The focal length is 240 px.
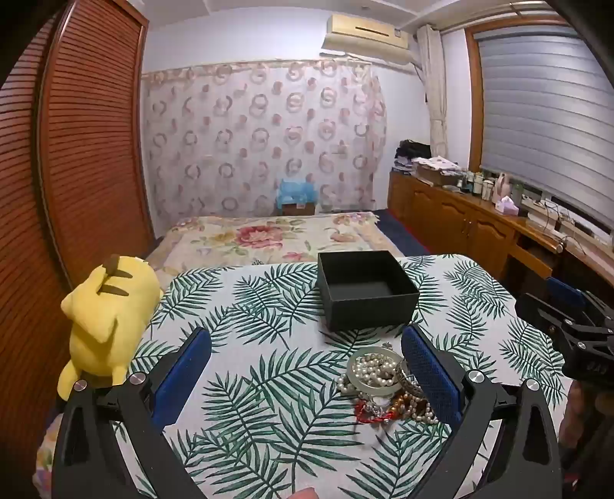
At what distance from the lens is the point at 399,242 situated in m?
1.24

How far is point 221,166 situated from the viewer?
1.92 m

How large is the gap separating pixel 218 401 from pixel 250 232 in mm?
1183

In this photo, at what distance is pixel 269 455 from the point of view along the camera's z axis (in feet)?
0.54

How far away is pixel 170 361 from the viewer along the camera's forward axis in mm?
72

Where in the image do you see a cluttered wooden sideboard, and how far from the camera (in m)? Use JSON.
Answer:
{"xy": [480, 215], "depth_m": 1.211}

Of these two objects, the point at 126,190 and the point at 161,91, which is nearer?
the point at 126,190

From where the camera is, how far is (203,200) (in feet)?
6.65

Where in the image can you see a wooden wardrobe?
(77, 154)

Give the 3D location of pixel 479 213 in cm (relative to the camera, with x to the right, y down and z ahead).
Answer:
(112.0, -30.8, 121.0)

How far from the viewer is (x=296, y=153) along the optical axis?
6.640 feet

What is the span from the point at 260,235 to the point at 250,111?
1292 mm

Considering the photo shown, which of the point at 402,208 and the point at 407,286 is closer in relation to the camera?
the point at 407,286

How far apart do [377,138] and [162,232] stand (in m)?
2.35

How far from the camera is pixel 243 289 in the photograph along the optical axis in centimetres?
39.6

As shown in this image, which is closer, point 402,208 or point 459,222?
point 459,222

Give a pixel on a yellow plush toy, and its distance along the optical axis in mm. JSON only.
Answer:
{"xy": [108, 319], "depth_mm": 386}

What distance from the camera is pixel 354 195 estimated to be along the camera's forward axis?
225.6 cm

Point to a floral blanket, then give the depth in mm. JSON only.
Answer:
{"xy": [269, 234], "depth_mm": 1303}

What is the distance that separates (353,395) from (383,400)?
0.04m

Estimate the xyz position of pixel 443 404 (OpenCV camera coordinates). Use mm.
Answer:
(48, 50, 61)
